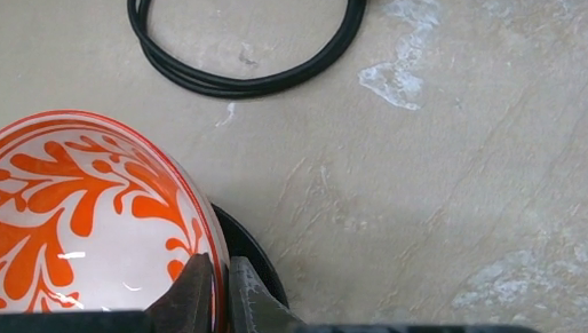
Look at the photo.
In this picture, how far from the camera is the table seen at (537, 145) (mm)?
Depth: 237 mm.
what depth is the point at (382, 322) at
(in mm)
About 239 mm from the camera.
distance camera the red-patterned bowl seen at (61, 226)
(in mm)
189 mm or so.
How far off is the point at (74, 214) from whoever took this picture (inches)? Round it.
The point at (74, 214) sits about 7 in away.
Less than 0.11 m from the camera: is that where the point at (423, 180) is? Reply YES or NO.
NO
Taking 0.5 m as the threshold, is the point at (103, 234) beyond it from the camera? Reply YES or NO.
NO
